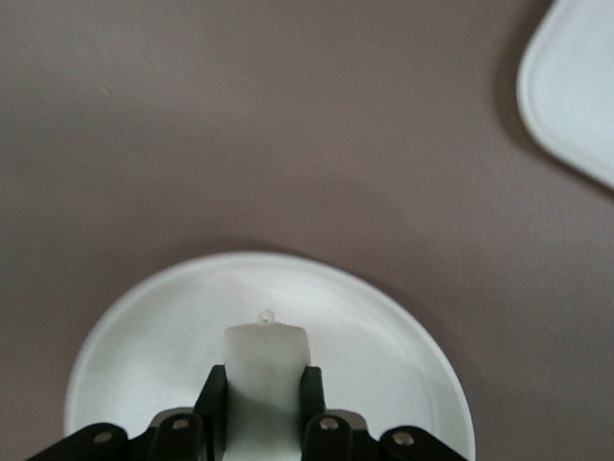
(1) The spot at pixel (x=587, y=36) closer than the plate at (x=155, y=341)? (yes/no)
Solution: Yes
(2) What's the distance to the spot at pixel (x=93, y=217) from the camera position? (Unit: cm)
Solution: Roughly 21.8 cm from the viewpoint.
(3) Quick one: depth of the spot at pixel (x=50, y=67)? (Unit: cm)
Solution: Looks like 20.9 cm.
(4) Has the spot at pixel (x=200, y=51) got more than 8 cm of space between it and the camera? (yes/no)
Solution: Yes
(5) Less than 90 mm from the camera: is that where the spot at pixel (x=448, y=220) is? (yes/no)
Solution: No
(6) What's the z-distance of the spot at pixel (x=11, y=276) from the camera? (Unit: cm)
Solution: I'd say 22.6 cm.
